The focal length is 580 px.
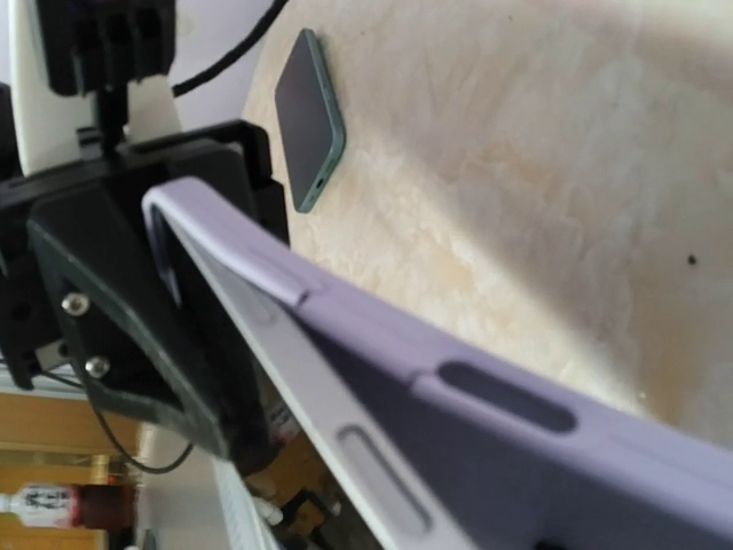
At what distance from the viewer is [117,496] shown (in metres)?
0.910

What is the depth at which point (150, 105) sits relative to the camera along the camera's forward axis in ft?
0.557

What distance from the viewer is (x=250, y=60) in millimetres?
620

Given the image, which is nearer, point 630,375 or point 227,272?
point 227,272

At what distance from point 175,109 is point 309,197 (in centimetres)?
20.9

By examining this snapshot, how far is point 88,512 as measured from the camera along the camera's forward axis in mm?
872

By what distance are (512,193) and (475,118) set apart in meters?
0.045

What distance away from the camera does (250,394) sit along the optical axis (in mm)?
111

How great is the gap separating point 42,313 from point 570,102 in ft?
0.599

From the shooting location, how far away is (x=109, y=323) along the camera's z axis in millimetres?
149

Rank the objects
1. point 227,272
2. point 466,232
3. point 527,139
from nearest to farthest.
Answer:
point 227,272 → point 527,139 → point 466,232

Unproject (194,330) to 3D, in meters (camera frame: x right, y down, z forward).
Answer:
(-0.035, 0.012, 0.120)

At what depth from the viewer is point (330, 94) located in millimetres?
380

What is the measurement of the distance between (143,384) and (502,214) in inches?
5.55

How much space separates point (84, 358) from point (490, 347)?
14.0 centimetres

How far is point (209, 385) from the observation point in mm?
111

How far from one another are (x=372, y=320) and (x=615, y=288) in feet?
0.371

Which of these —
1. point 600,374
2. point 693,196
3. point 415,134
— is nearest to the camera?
point 693,196

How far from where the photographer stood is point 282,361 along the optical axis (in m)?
0.079

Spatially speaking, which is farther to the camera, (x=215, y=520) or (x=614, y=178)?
(x=215, y=520)

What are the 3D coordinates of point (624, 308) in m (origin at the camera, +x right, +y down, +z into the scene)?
(0.077, 0.010, 0.163)

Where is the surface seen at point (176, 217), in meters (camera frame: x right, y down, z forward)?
(-0.037, -0.012, 0.113)

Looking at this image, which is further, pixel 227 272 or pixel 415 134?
pixel 415 134
